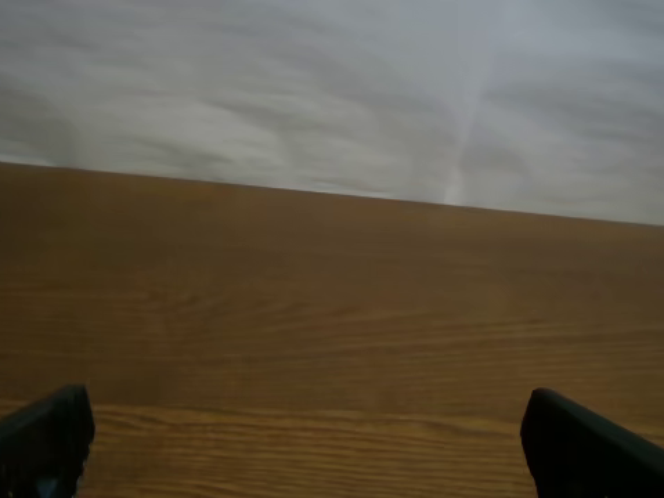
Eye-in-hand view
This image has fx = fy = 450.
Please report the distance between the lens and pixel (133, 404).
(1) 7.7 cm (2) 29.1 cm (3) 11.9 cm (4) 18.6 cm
(2) 29.1 cm
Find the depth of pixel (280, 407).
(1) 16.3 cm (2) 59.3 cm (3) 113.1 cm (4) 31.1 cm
(4) 31.1 cm
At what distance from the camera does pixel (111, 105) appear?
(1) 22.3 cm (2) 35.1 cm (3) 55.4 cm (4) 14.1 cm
(3) 55.4 cm
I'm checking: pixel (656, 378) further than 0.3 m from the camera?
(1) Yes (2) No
(1) Yes
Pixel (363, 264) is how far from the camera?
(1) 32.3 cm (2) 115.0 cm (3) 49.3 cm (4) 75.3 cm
(3) 49.3 cm
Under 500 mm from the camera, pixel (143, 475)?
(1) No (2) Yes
(2) Yes
